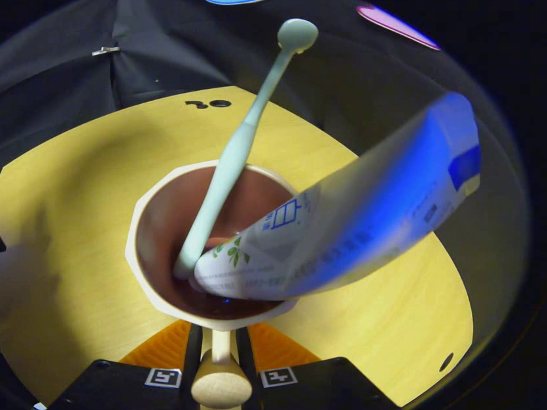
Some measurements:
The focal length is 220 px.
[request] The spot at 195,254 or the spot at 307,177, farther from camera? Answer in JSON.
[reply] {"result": "spot at 307,177"}
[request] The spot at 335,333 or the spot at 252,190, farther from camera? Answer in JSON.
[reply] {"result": "spot at 335,333"}
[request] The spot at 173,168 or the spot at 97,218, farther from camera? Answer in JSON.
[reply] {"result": "spot at 173,168"}
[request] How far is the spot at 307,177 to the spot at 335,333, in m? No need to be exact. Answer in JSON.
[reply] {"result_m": 0.25}
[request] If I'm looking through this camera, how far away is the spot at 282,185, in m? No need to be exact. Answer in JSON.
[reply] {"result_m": 0.11}
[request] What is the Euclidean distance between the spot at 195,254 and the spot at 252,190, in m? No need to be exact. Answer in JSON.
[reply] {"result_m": 0.05}
